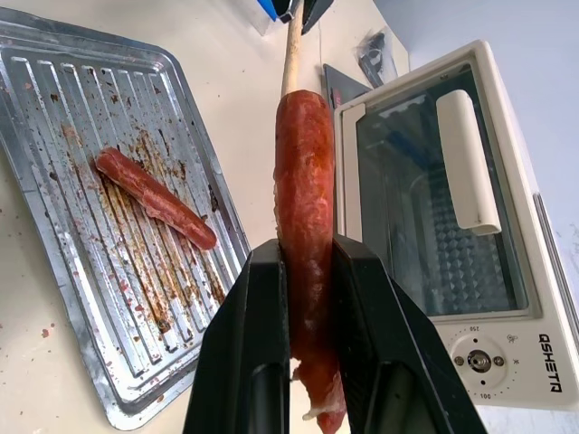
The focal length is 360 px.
the sausage at x=302, y=180 depth (m)	0.087
the spot at pixel x=250, y=313/the spot at pixel x=203, y=287 farther from lens	spot at pixel x=203, y=287
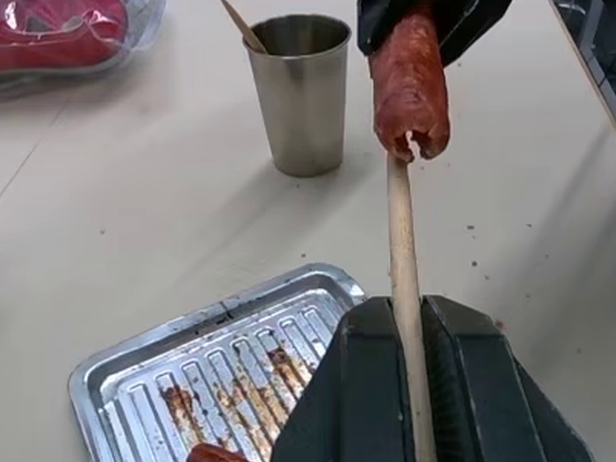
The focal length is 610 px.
the spot at pixel x=596, y=137 depth (m)	0.416
the wooden skewer at x=404, y=278/the spot at pixel x=20, y=289 farther from lens	spot at pixel x=20, y=289
